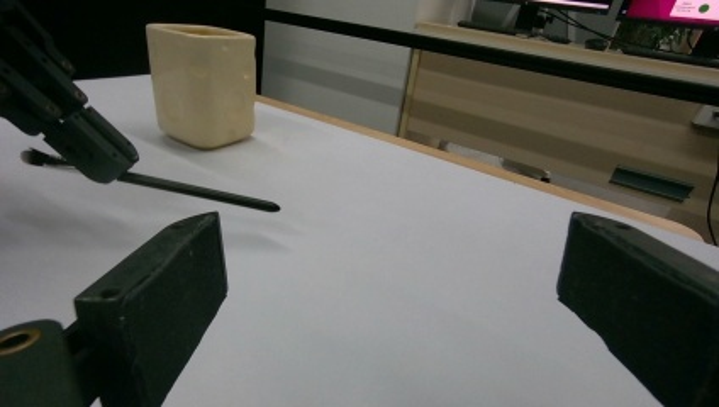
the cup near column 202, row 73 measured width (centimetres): 9.7
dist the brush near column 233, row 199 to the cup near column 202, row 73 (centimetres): 15.4
